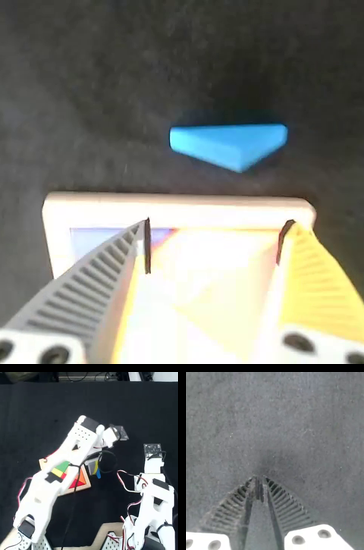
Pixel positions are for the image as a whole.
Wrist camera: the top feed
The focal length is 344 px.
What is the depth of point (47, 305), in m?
0.085
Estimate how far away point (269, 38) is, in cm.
12.1
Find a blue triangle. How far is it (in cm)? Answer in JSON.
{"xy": [229, 145], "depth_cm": 13.0}
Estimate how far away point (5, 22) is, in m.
0.117
